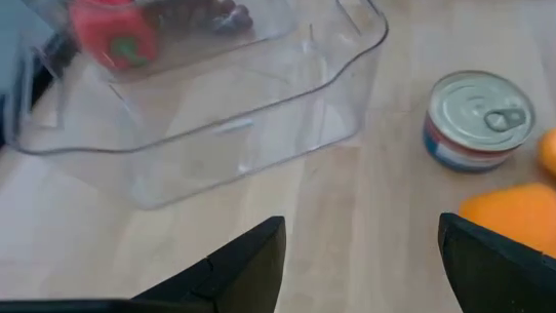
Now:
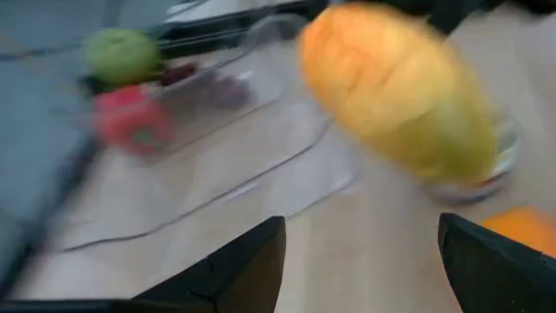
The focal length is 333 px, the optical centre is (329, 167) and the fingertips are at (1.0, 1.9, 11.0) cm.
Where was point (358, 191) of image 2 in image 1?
[357, 145]
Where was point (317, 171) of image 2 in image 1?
[317, 119]
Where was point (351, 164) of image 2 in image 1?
[353, 117]
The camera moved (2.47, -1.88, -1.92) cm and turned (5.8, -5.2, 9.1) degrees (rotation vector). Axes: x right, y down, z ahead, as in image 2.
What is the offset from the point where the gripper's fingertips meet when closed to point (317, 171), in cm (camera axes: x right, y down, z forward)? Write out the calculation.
In image 1: (317, 119)
Lens distortion: small
With the camera's turn undone = (317, 119) rotated by (-5.8, 5.2, -9.1) degrees = (342, 153)
Parallax in x = 342 - 317 = 25 px
Pixels from centre = 342 - 329 = 13 px
Depth = (focal length · move right - pixels from centre · move ahead) / parallax = (333 · 2.47 - 13 · (-1.92)) / 25 = (822.51 - (-24.96)) / 25 = 847.47 / 25 = 33.9 cm
Right of the camera = (x - centre x) · depth / focal length = (317 - 329) · 33.9 / 333 = -1.2 cm
Down from the camera = (y - centre y) · depth / focal length = (171 - 167) · 33.9 / 333 = 0.4 cm
Offset = (right, down, depth) - fingertips = (-1.2, 0.4, 33.9) - (1.0, 1.9, 11.0) = (-2.2, -1.5, 22.9) cm
If I closed now, would that point be between the fingertips? no
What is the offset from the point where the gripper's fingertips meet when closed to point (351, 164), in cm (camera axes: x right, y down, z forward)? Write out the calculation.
In image 1: (353, 117)
Lens distortion: small
With the camera's turn undone = (353, 117) rotated by (-5.8, 5.2, -9.1) degrees = (378, 145)
Parallax in x = 378 - 351 = 27 px
Pixels from centre = 378 - 329 = 49 px
Depth = (focal length · move right - pixels from centre · move ahead) / parallax = (333 · 2.47 - 49 · (-1.92)) / 27 = (822.51 - (-94.08)) / 27 = 916.59 / 27 = 33.9 cm
Right of the camera = (x - centre x) · depth / focal length = (351 - 329) · 33.9 / 333 = 2.2 cm
Down from the camera = (y - centre y) · depth / focal length = (164 - 167) · 33.9 / 333 = -0.3 cm
Offset = (right, down, depth) - fingertips = (2.2, -0.3, 33.9) - (1.0, 1.9, 11.0) = (1.2, -2.2, 22.9) cm
If I closed now, would that point be between the fingertips? no
